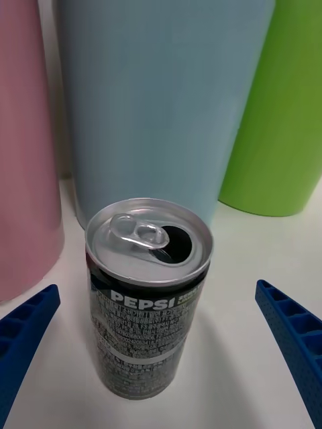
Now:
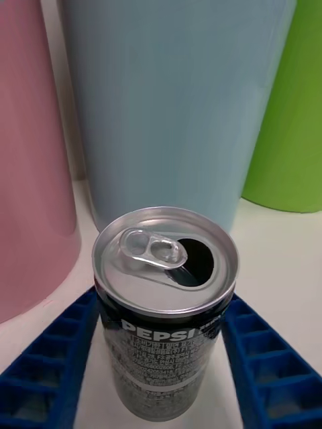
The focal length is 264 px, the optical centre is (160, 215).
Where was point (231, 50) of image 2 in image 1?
[211, 66]
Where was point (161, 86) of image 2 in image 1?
[147, 94]
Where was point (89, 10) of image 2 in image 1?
[84, 21]
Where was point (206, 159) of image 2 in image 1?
[186, 162]
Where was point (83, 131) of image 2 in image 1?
[72, 130]
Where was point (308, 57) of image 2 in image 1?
[279, 76]
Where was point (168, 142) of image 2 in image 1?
[152, 144]
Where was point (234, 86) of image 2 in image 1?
[213, 97]
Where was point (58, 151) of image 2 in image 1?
[48, 148]
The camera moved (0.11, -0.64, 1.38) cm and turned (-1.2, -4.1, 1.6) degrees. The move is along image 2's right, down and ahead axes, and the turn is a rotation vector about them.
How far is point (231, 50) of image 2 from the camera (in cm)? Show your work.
Same point in image 1: (211, 66)
Lens distortion: small
With the camera's turn undone = (211, 66) rotated by (1.2, 4.1, -1.6) degrees = (227, 54)
Disparity in x = 227 - 231 = -4 px, too small to triangulate
Depth by eye ≈ 14.0 cm
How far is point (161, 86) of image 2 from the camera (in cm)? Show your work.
Same point in image 1: (147, 94)
Lens distortion: small
With the camera's turn undone = (147, 94) rotated by (1.2, 4.1, -1.6) degrees = (162, 88)
Disparity in y = 88 - 86 = 2 px, too small to triangulate
Depth by eye ≈ 14.7 cm
